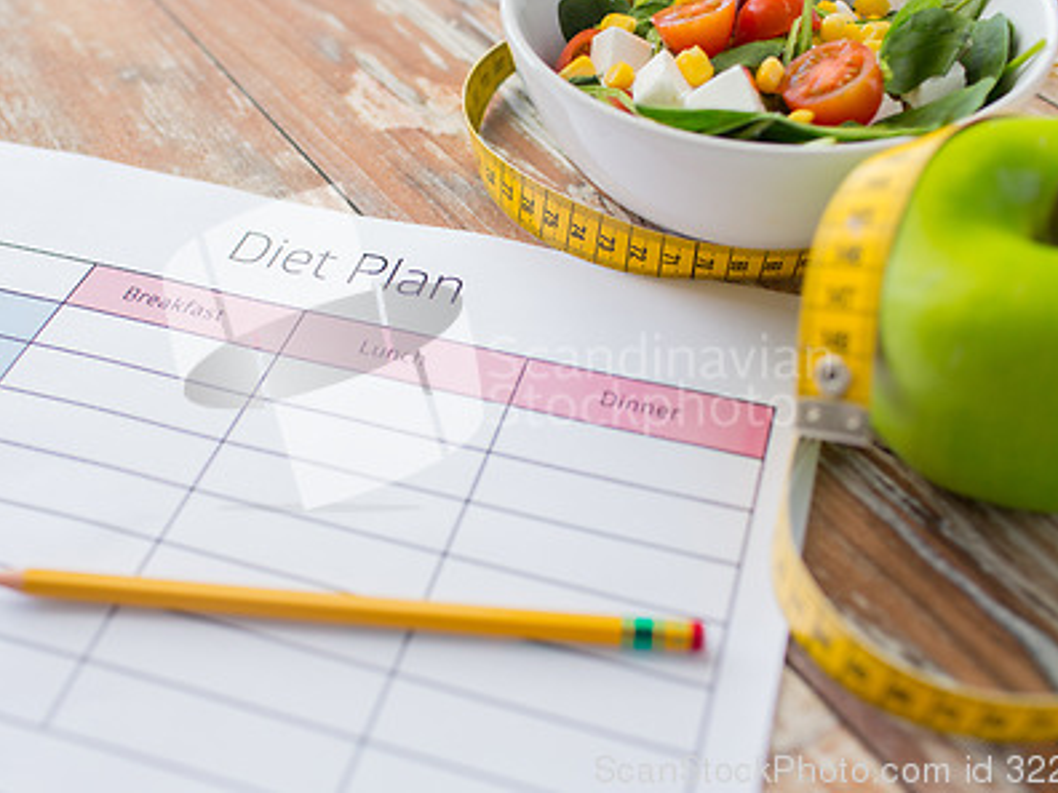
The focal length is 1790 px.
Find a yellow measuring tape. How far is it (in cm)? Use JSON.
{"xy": [594, 222], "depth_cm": 56.2}
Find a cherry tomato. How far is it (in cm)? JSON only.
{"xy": [834, 84], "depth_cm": 54.1}
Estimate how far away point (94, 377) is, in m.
0.525
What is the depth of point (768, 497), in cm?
48.8
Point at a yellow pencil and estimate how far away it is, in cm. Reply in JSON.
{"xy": [359, 612], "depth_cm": 45.8}
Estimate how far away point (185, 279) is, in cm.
56.1
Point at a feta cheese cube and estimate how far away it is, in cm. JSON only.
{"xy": [728, 92], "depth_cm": 53.6}
